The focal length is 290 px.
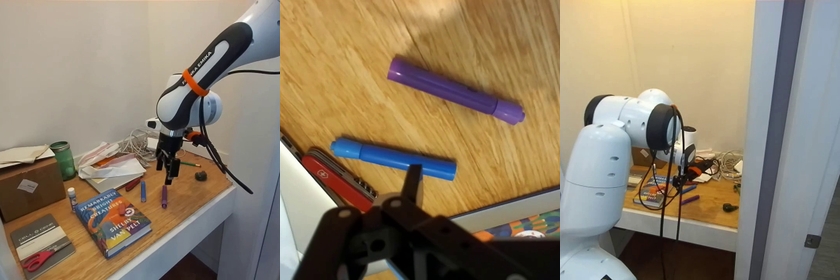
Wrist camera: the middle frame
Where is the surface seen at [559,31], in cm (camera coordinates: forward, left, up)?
(22.0, -11.2, 8.7)

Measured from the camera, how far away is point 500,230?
0.315m

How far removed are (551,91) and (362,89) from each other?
169 mm

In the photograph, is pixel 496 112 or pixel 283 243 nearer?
pixel 496 112

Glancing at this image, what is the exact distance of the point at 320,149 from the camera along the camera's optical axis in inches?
11.77

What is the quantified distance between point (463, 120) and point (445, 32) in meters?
0.080

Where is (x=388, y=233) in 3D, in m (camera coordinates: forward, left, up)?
(0.114, 0.012, -0.037)

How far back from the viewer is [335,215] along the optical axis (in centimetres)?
10.8

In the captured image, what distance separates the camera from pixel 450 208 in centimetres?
31.8

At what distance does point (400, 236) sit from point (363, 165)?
19.8cm

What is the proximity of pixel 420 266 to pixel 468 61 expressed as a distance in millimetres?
186

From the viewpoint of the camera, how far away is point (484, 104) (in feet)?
0.789

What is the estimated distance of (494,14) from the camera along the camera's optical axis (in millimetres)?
221

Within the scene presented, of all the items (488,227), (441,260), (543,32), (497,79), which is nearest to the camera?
(441,260)

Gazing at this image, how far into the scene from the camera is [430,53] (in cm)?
24.3

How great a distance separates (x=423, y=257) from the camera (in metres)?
0.096

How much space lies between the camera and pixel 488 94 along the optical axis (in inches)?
9.74

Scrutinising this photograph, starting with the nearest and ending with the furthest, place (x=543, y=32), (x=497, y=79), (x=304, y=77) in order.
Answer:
(x=543, y=32) < (x=497, y=79) < (x=304, y=77)

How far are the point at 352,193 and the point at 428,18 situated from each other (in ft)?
0.595

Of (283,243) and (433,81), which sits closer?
(433,81)

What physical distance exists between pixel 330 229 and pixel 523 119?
7.58 inches

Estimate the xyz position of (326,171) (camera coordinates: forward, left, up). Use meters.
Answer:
(0.287, 0.091, -0.031)

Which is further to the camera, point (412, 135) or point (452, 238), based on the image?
point (412, 135)
